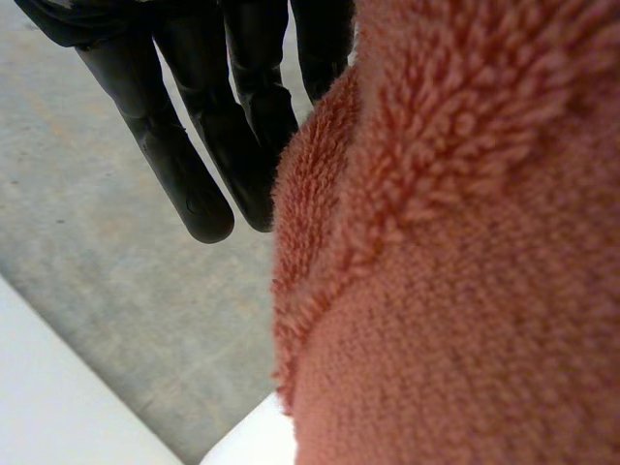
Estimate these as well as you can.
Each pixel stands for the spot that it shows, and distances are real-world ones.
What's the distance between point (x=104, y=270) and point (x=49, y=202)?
In the real scene, point (x=104, y=270) and point (x=49, y=202) are separated by 5.6 inches, point to point.
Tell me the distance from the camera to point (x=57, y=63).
In camera coordinates, point (x=57, y=63) has a depth of 24.7 inches.
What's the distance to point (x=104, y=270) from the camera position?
The distance between the lens and point (x=104, y=270) is 25.4 inches.
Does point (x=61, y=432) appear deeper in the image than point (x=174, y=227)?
No
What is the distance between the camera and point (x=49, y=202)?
The range from the camera to point (x=49, y=202) is 24.7 inches.
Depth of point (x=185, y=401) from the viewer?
In this image, the depth of point (x=185, y=401) is roughly 26.5 inches.
